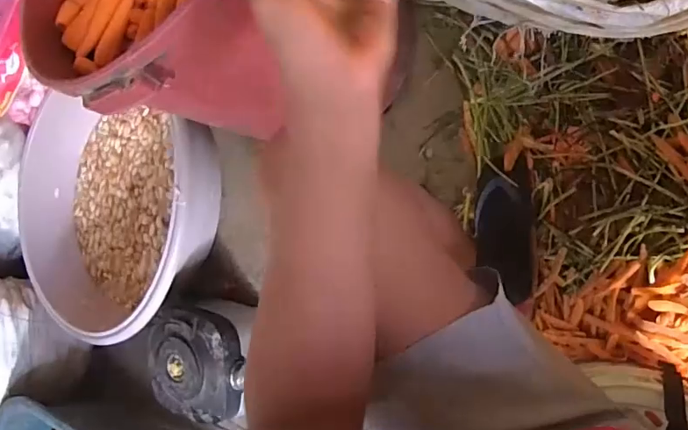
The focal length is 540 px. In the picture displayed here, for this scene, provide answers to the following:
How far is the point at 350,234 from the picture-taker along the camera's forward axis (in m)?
0.338

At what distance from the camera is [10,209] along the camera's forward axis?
115.6 cm

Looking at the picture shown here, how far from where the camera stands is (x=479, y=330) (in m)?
0.428

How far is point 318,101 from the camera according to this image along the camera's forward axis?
0.323 meters

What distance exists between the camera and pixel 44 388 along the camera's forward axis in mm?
987

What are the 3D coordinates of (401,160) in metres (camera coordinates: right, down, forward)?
(0.102, -0.096, 0.956)

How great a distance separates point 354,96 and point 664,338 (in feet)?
1.721

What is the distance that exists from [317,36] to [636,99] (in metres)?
0.482

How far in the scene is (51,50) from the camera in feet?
2.209

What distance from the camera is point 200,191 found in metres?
0.994

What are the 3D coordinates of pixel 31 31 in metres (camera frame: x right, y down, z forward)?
(-0.476, -0.243, 0.663)

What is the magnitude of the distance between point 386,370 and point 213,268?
76.0cm

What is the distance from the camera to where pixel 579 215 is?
2.291 feet

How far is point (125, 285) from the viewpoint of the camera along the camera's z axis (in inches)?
45.13

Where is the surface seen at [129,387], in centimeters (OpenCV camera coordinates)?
(-53.0, 39.9, 117.1)
